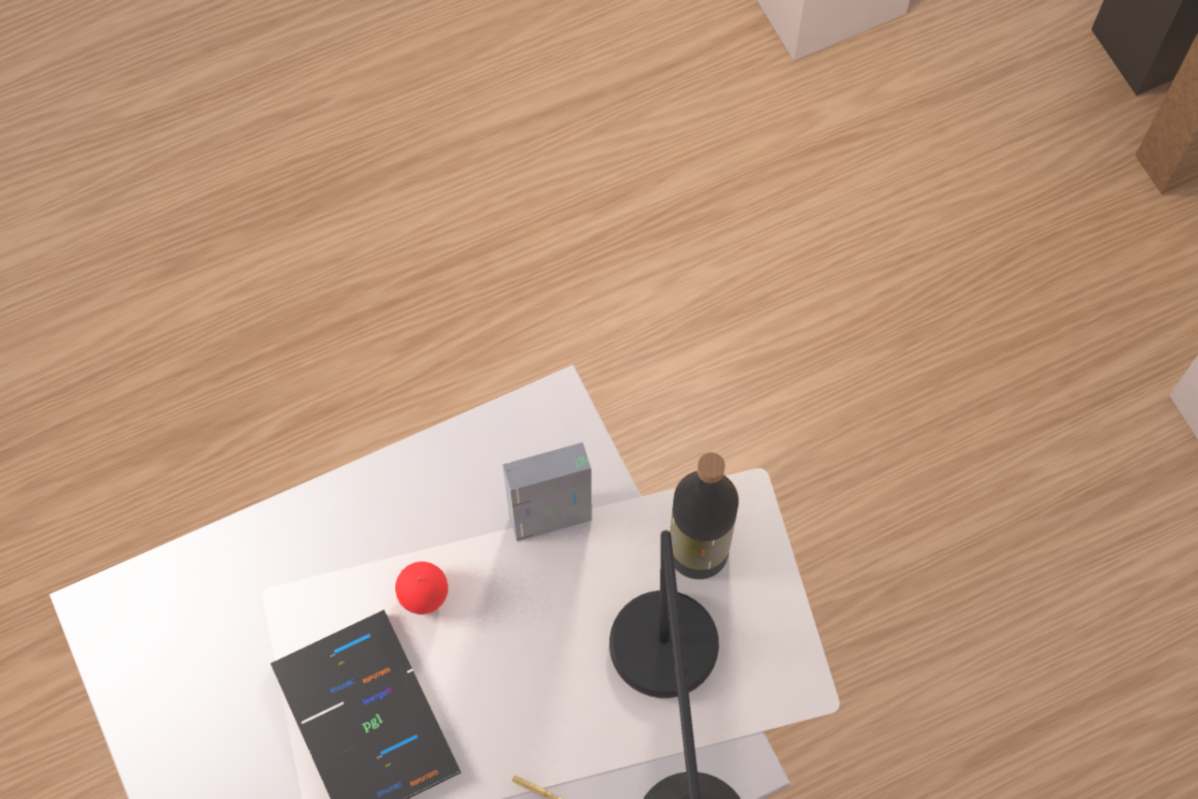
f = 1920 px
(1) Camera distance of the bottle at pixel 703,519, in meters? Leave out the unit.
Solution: 2.19
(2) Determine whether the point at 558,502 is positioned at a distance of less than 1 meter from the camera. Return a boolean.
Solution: false
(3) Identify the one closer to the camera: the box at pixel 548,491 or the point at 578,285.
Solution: box at pixel 548,491
